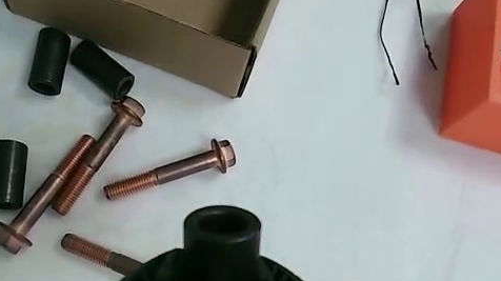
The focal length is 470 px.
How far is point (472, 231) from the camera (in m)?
0.290
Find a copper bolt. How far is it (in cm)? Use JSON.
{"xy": [127, 111], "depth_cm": 26.2}
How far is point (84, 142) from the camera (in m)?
0.262
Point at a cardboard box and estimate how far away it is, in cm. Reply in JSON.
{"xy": [188, 11], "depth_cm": 30.0}
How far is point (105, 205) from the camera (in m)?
0.262
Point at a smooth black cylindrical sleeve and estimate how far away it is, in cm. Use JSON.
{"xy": [51, 58], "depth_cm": 26.6}
